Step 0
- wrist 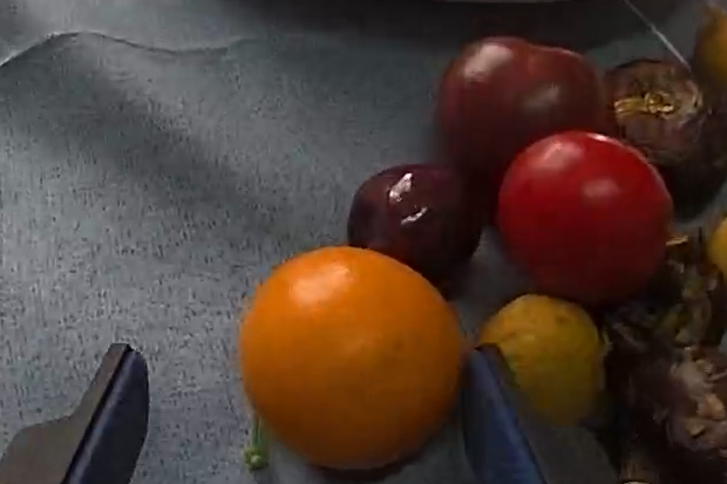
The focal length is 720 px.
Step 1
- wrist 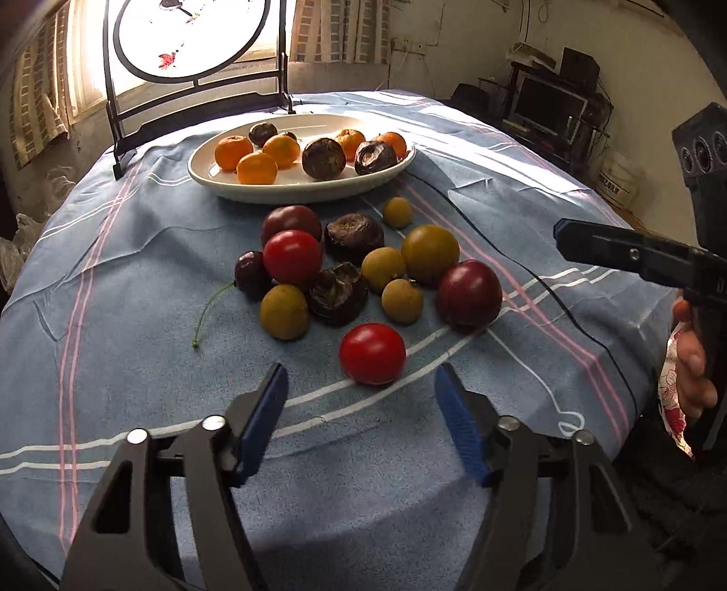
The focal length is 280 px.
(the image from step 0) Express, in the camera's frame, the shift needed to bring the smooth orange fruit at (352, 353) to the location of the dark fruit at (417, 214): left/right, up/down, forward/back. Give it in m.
0.014 m to the right, 0.019 m up and 0.030 m forward

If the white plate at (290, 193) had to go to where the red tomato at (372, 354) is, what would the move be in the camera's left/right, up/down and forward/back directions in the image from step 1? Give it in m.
0.059 m to the right, 0.105 m down and 0.079 m back

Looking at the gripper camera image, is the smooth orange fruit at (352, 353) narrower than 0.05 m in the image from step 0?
yes

